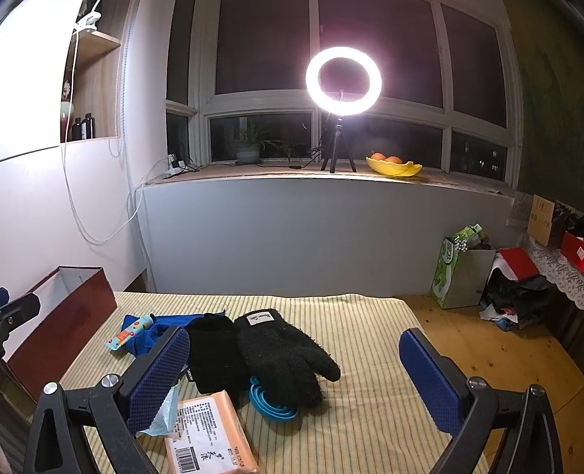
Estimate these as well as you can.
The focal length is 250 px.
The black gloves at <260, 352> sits 304 mm from the camera.
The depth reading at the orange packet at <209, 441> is 172 mm.
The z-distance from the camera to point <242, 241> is 831 mm.
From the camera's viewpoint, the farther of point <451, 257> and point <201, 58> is point <201, 58>.
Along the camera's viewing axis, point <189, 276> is 883 mm out.
